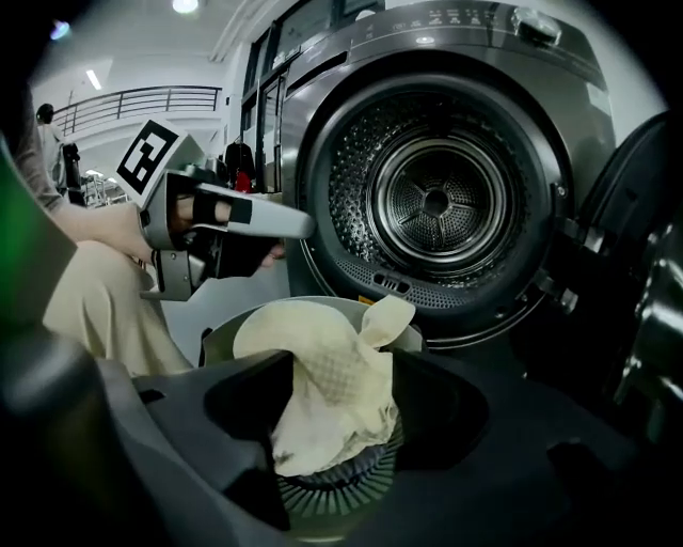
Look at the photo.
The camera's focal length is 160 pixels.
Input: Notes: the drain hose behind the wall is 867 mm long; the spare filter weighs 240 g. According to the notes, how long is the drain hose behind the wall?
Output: The drain hose behind the wall is 867 mm long.
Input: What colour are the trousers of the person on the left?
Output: Cream or beige
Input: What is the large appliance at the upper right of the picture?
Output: A front-loading washer or dryer
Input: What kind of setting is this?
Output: Indoors, in a room with a railing
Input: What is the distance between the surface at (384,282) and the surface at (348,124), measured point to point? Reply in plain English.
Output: approx 30.7 cm
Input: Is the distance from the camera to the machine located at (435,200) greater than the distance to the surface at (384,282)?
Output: yes
